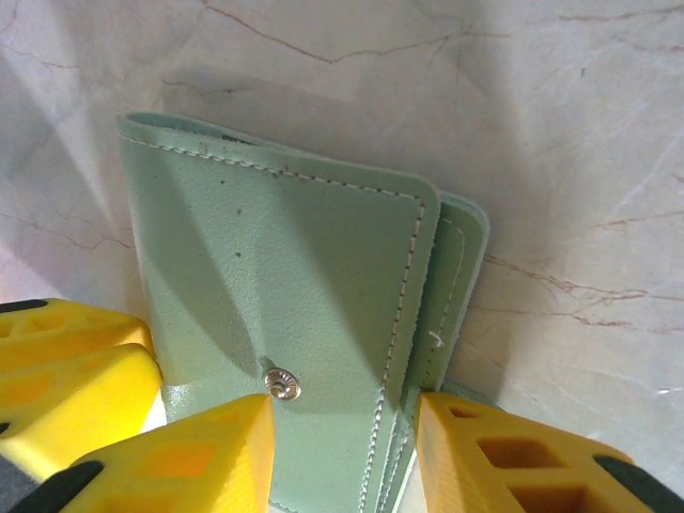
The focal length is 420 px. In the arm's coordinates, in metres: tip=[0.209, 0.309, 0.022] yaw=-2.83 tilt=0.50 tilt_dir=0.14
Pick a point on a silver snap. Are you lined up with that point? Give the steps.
Silver snap: at (281, 385)
Spot straight below the gripper: (351, 406)
Error right in the picture ≈ -0.017 m
Error up in the picture ≈ 0.001 m
Picture right, in the arm's axes = (cos(yaw), sin(yaw)) = (cos(-2.83), sin(-2.83)) = (-0.952, -0.307)
Picture up, in the arm's axes = (-sin(yaw), cos(yaw)) = (0.307, -0.952)
Move = error right · picture right + error up · picture up = -0.017 · (-0.952, -0.307) + 0.001 · (0.307, -0.952) = (0.016, 0.004) m
Goal = tip + move = (0.209, 0.309) + (0.016, 0.004) = (0.225, 0.313) m
Distance to move = √(0.016² + 0.004²) = 0.016 m
Lined up (within 0.02 m)? 0.016 < 0.02, so yes
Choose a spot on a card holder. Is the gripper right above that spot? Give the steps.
Card holder: at (289, 267)
Spot straight below the gripper: (351, 406)
Error right in the picture ≈ -0.012 m
Error up in the picture ≈ 0.034 m
Picture right, in the arm's axes = (cos(yaw), sin(yaw)) = (cos(-2.83), sin(-2.83)) = (-0.952, -0.307)
Picture up, in the arm's axes = (-sin(yaw), cos(yaw)) = (0.307, -0.952)
Move = error right · picture right + error up · picture up = -0.012 · (-0.952, -0.307) + 0.034 · (0.307, -0.952) = (0.022, -0.029) m
Goal = tip + move = (0.209, 0.309) + (0.022, -0.029) = (0.231, 0.280) m
Distance to move = √(0.022² + (-0.029)²) = 0.036 m
Lined up (within 0.02 m)? 0.036 ≥ 0.02, so no
